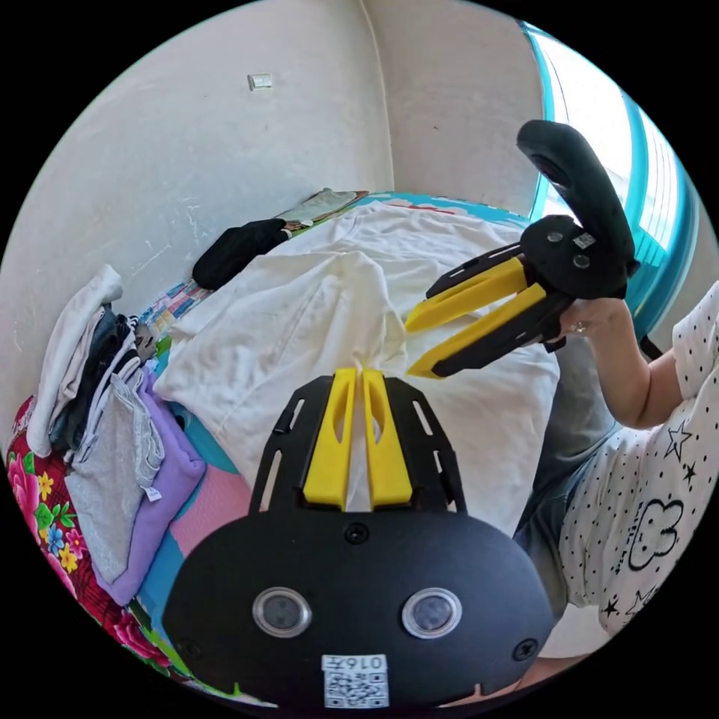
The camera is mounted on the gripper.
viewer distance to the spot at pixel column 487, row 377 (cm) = 21.0
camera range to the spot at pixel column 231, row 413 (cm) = 21.3
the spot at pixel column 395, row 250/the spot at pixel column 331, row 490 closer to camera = spot at pixel column 331, row 490
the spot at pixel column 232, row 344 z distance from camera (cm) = 25.5
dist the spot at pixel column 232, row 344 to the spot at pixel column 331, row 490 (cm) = 26.3
